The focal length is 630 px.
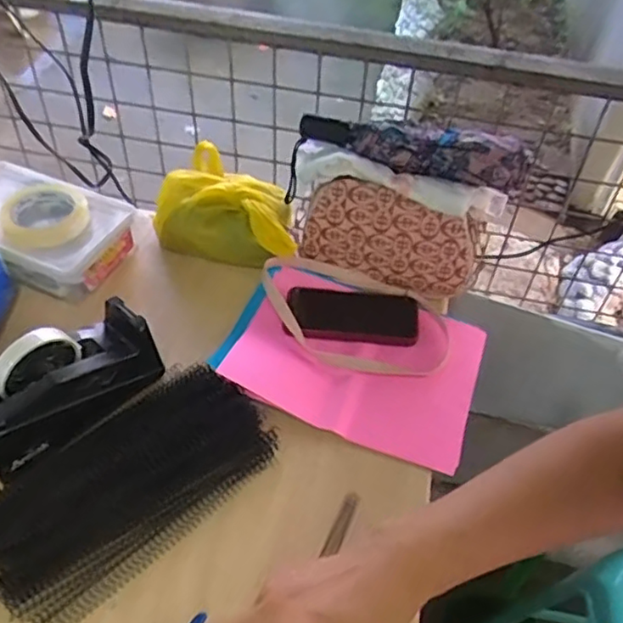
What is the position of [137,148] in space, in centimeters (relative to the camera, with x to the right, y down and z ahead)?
(-25.5, -23.8, 92.1)

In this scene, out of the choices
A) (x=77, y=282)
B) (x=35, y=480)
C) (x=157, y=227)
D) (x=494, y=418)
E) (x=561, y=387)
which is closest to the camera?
(x=35, y=480)

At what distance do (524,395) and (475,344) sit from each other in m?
0.339

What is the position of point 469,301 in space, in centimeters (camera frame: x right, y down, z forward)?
(24.4, -1.5, 96.6)

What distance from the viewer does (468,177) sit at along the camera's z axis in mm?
755

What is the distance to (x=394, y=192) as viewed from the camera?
76.0 cm

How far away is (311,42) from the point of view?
0.728 meters

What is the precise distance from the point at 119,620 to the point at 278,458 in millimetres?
209

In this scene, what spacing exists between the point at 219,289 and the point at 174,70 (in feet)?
0.947

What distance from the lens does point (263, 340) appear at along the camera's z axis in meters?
0.758

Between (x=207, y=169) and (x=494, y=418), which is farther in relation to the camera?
(x=494, y=418)

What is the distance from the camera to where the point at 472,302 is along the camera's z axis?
966mm

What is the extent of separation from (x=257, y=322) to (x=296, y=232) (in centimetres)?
17.4

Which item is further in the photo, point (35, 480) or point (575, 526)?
point (35, 480)

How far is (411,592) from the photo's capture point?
1.128 feet

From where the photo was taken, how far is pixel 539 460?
0.408m

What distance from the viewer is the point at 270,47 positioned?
0.754m

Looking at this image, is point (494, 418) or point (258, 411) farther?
point (494, 418)

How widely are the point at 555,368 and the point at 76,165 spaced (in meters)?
0.813

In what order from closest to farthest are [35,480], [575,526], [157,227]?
[575,526] < [35,480] < [157,227]

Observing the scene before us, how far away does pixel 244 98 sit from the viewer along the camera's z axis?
0.820 metres

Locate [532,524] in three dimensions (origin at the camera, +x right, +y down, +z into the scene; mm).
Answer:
(136, 131, 386)

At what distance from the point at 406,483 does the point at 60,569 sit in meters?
0.341
